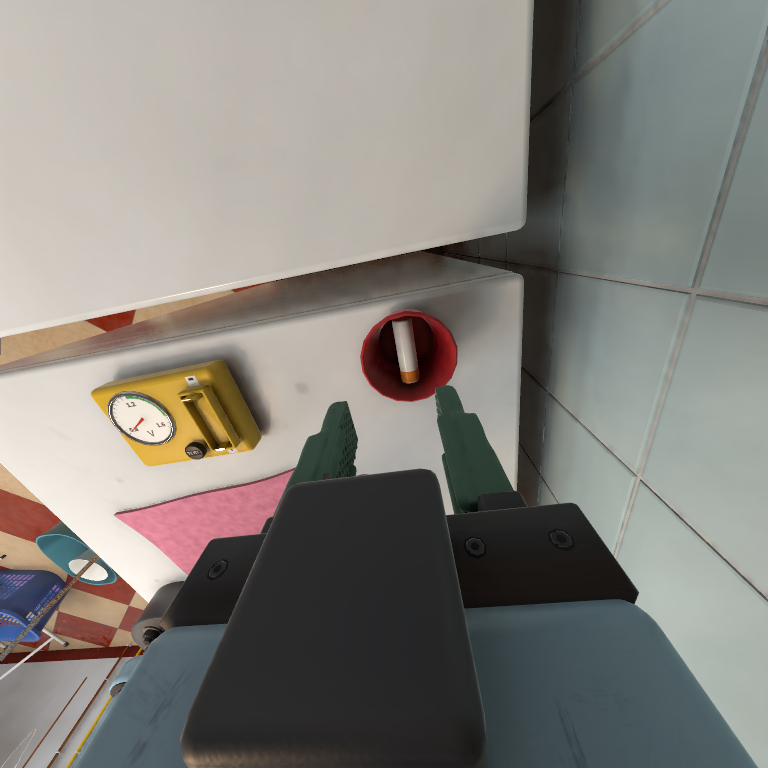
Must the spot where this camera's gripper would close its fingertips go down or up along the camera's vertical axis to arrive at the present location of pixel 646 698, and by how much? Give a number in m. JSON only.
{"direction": "down", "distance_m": 0.025}

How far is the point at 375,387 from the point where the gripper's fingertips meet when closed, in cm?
4.8

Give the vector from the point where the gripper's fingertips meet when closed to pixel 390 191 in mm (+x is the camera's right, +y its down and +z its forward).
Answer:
(-1, -148, 29)

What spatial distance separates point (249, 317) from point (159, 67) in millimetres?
166

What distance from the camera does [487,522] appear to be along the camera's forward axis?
6.4 cm

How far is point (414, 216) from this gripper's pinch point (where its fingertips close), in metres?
0.140

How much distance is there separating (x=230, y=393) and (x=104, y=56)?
217 mm

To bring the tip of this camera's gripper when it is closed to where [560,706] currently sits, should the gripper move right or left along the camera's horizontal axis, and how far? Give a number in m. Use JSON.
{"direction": "right", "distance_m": 0.018}

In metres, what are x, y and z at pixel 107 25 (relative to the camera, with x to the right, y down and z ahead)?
(-0.156, -0.202, 0.155)

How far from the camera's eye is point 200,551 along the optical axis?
368mm

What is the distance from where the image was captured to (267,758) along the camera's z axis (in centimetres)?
2.6

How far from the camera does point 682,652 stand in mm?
212

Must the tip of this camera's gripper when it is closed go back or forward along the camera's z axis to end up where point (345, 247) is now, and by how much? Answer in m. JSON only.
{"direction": "forward", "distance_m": 0.046}

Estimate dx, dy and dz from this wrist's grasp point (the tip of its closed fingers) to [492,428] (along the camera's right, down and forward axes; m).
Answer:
(0.101, 0.026, 0.114)

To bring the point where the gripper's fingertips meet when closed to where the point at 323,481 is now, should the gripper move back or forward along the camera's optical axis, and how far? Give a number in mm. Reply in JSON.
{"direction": "back", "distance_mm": 101}

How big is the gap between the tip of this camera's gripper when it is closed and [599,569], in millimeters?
112

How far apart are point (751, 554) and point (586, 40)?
0.366m

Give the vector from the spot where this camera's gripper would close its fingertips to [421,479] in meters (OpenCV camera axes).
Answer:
(0.001, 0.000, -0.106)

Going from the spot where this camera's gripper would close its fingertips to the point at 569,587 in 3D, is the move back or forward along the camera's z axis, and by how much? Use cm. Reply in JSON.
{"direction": "back", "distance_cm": 10.7}

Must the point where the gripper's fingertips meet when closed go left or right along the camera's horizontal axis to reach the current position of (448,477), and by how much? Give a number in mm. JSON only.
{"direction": "right", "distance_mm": 22}
